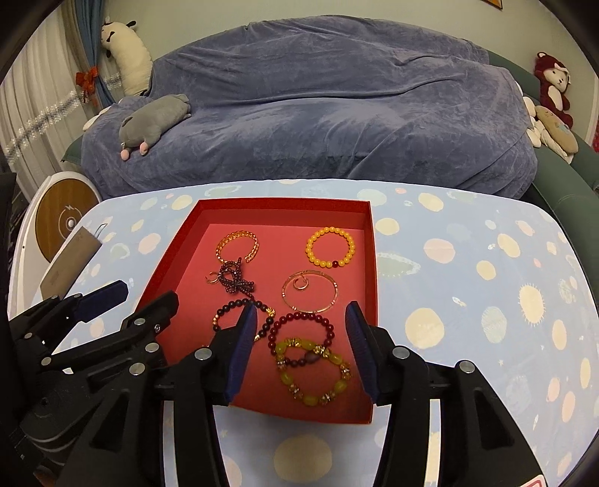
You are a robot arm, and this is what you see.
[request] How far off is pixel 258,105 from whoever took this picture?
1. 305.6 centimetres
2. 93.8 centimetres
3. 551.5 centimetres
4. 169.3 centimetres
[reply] 2. 93.8 centimetres
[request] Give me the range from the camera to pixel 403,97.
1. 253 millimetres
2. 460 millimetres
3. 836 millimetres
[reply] 3. 836 millimetres
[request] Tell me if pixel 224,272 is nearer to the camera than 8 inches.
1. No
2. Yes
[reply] 1. No
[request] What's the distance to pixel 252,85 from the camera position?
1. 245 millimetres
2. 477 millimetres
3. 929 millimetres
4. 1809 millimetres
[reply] 3. 929 millimetres
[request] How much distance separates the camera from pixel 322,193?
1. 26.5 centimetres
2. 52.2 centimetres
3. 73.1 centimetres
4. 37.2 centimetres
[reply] 4. 37.2 centimetres
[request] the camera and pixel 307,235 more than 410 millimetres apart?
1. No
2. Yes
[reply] 1. No
